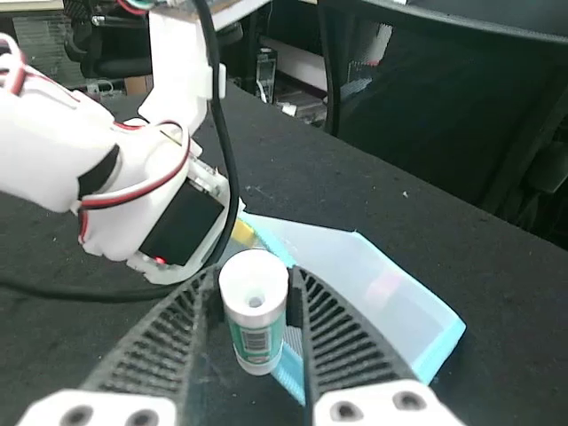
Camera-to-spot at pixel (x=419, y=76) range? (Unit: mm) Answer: 644 millimetres
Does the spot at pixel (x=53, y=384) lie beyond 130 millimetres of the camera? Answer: yes
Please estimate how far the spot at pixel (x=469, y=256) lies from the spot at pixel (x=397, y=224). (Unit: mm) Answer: 71 millimetres
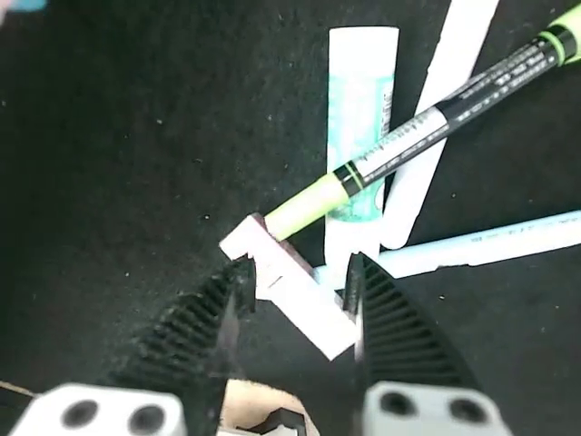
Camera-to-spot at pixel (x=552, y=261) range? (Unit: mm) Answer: 164 millimetres
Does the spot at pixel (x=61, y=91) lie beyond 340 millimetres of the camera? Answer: no
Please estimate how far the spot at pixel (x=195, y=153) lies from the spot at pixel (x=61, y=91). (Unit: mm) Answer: 50 millimetres
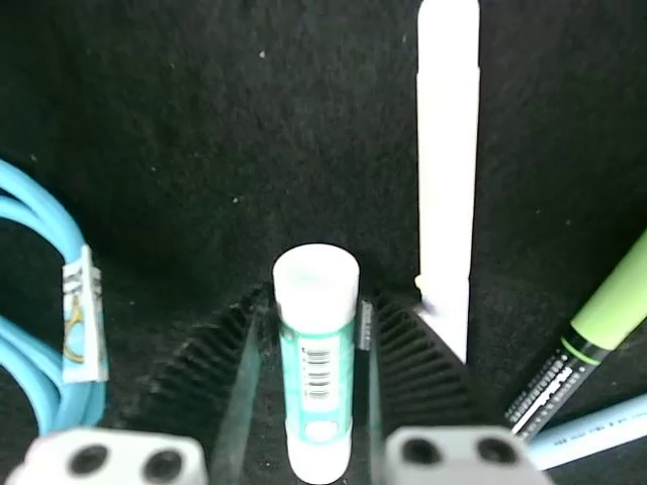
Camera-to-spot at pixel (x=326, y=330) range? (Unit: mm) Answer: 116 millimetres
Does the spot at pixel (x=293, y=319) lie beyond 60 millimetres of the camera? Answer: yes
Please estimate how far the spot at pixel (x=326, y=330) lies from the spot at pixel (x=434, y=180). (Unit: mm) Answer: 46 millimetres
